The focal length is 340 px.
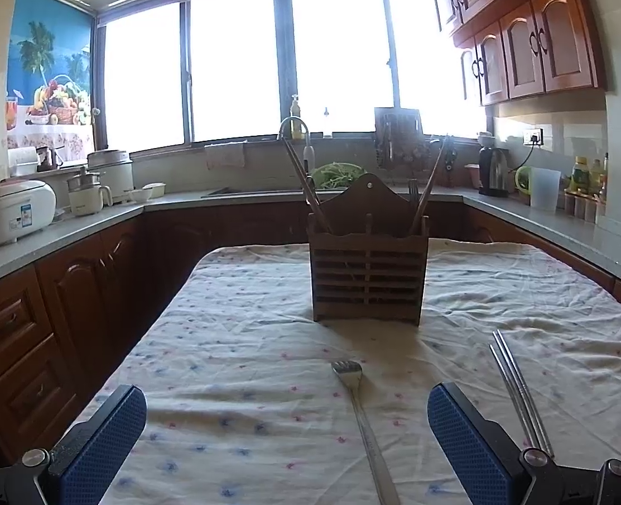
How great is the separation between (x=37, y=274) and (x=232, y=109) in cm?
162.3

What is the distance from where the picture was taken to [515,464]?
61 millimetres

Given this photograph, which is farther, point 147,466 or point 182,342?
point 182,342

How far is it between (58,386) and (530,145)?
237.2cm

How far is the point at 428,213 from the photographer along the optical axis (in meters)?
1.418

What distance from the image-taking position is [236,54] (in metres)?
1.940

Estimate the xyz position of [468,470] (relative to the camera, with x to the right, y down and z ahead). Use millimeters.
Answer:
(46, 59, 75)

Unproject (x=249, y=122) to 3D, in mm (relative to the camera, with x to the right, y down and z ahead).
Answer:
(-375, -830, 2060)

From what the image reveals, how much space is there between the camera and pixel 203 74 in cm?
197.9

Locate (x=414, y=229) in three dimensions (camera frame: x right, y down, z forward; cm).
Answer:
(13.5, -3.1, 43.4)

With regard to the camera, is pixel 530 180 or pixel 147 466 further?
pixel 530 180

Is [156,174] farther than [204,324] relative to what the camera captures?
Yes

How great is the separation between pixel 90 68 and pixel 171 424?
8.366 ft

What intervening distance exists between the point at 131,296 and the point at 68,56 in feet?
5.521

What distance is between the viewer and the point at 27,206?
91.6cm

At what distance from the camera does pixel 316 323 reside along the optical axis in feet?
1.435

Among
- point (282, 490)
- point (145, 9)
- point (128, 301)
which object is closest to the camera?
point (282, 490)

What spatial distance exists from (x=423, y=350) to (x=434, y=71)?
213.1 cm

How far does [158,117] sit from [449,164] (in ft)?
6.013

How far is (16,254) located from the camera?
28.45 inches

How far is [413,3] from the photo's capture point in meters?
1.792

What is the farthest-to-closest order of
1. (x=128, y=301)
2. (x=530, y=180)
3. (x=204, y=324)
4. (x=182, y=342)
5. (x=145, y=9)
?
(x=145, y=9) → (x=128, y=301) → (x=530, y=180) → (x=204, y=324) → (x=182, y=342)

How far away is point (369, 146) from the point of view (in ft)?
6.184
